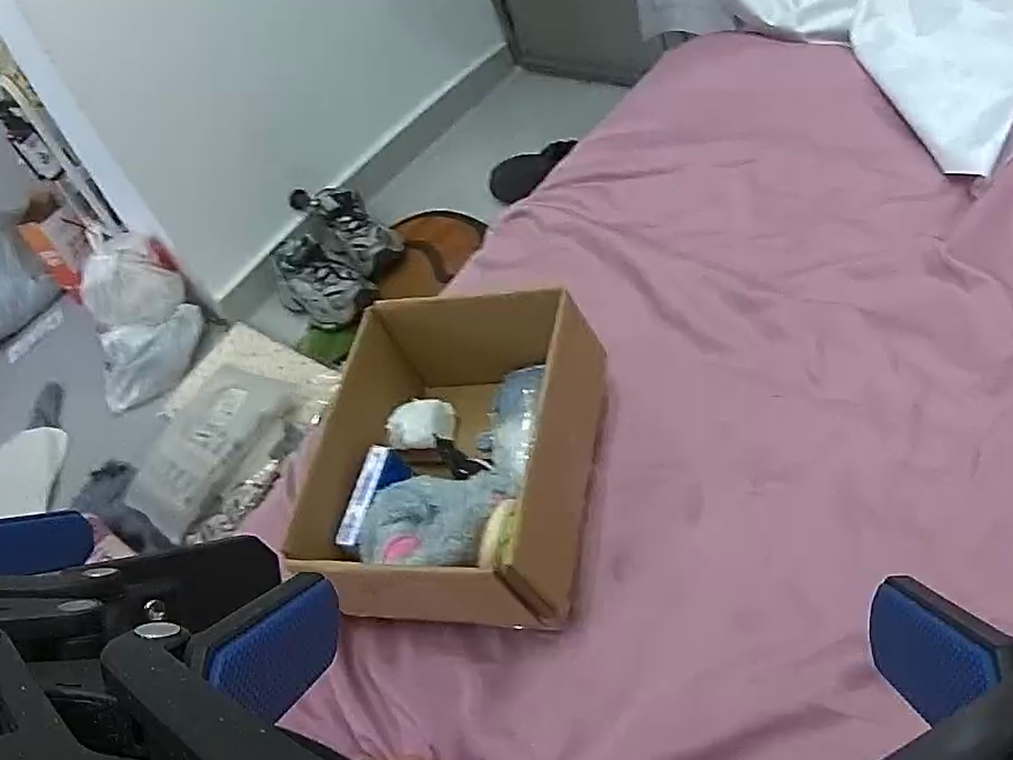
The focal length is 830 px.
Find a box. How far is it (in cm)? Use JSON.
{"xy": [452, 347], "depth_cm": 59.2}
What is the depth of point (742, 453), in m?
0.523
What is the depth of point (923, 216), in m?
0.612
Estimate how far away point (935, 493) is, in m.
0.460
